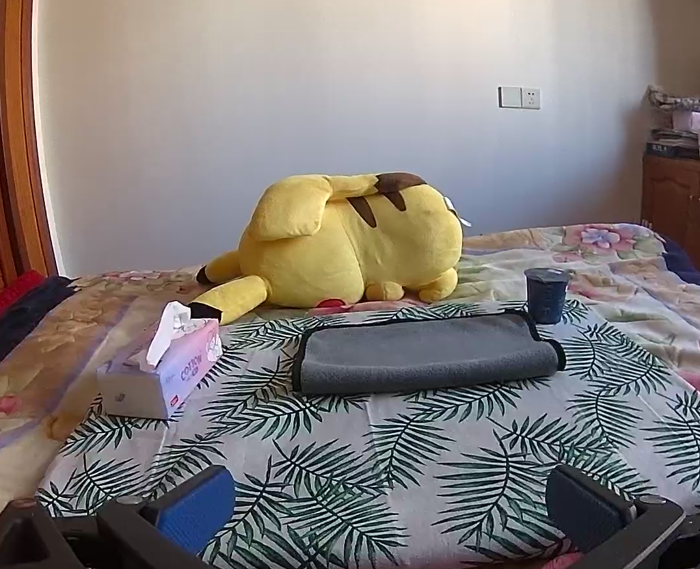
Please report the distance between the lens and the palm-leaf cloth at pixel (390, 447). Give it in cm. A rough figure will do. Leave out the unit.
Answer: 39
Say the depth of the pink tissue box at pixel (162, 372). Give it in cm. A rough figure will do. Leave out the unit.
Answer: 45
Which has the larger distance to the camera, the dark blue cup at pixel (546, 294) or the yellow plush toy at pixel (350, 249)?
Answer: yellow plush toy
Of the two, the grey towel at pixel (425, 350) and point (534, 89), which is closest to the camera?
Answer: grey towel at pixel (425, 350)
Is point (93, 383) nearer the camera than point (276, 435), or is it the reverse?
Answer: point (276, 435)
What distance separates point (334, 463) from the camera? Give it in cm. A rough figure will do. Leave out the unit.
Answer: 38
